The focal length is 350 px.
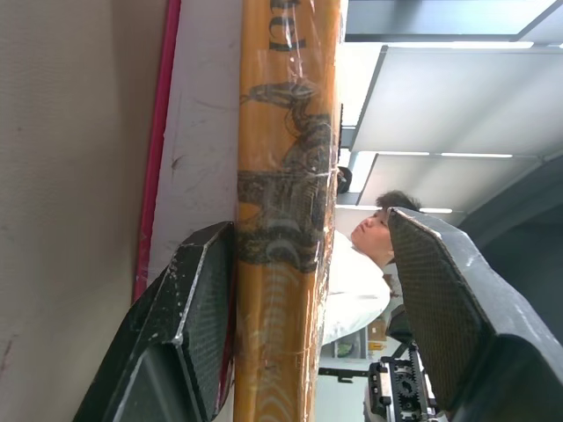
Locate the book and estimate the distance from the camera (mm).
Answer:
[287,177], 82 mm

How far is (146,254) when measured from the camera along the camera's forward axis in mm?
107

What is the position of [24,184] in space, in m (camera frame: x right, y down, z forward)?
(-0.054, -0.006, 0.072)

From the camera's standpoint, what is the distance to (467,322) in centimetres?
6.1

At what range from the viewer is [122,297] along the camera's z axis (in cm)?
10.1

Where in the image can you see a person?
(369, 237)

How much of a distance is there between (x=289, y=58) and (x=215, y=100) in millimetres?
32

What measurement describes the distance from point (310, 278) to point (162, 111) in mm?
67

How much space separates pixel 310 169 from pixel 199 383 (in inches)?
2.01

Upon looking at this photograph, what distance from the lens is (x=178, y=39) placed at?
0.104 meters

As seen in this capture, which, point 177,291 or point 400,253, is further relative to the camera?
point 400,253

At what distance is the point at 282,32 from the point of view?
0.077 m

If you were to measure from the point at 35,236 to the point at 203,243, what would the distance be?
37 mm

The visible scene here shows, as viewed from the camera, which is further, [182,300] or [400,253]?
[400,253]

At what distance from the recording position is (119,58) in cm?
9.1

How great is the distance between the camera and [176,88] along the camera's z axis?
10.4 cm

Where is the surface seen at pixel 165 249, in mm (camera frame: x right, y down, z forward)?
(-35, 11, 106)

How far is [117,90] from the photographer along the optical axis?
9.2 cm

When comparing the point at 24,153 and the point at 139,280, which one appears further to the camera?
the point at 139,280
